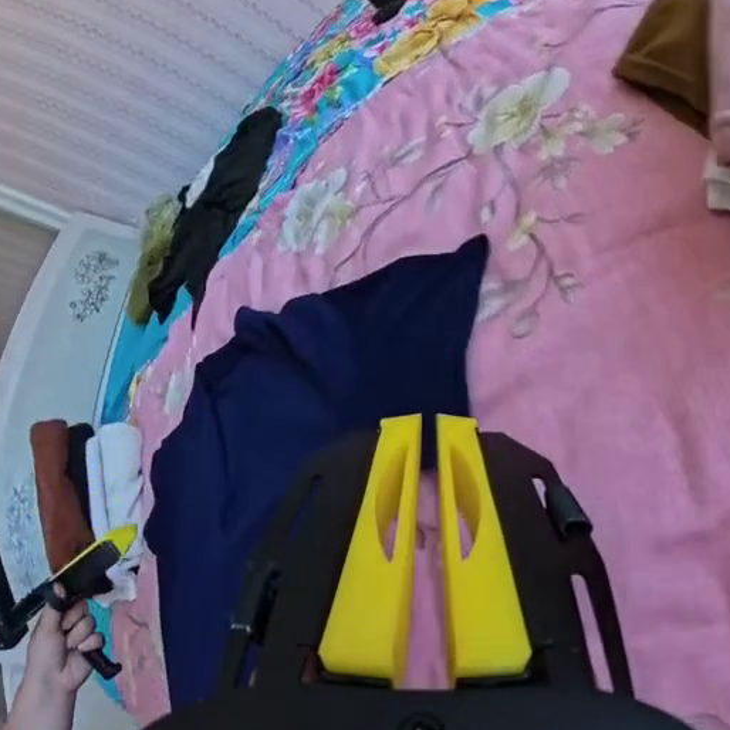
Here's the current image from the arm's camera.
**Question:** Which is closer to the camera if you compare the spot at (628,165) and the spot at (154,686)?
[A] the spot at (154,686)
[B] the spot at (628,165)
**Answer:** [B]

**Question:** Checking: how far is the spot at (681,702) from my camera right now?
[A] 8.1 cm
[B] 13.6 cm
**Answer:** [A]

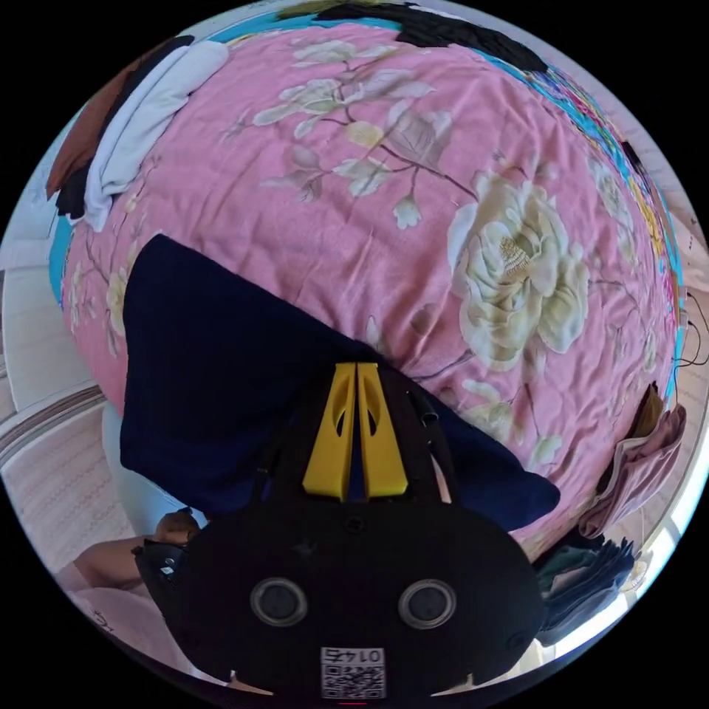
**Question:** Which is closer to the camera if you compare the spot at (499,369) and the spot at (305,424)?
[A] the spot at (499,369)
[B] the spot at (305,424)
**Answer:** [B]

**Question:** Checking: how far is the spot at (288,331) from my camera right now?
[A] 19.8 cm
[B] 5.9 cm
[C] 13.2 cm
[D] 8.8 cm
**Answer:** [C]

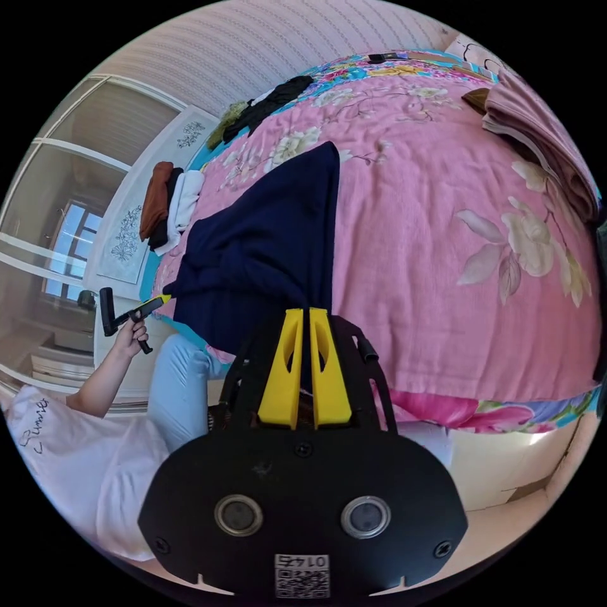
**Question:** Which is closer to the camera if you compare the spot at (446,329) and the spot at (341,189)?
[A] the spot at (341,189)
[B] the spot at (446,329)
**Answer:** [B]

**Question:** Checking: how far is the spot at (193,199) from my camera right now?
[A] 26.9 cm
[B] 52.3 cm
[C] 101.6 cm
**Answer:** [B]

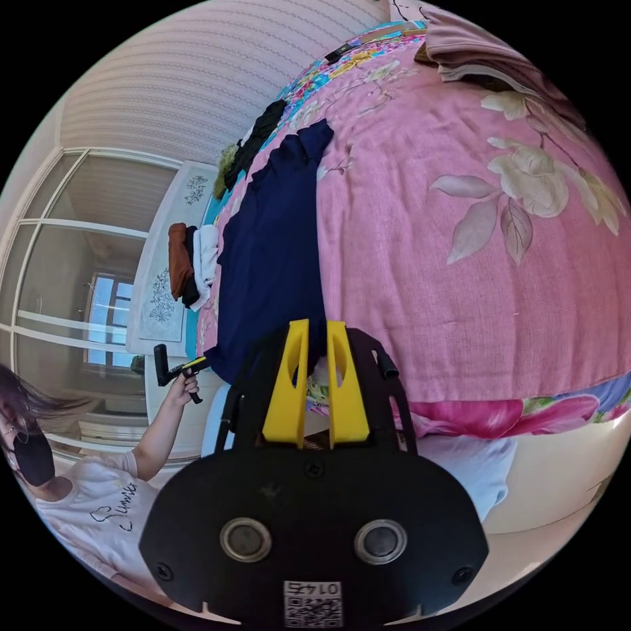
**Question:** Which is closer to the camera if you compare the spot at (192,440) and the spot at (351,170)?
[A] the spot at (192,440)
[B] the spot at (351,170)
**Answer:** [B]

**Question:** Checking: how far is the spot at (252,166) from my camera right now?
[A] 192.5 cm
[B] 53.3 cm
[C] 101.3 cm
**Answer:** [B]

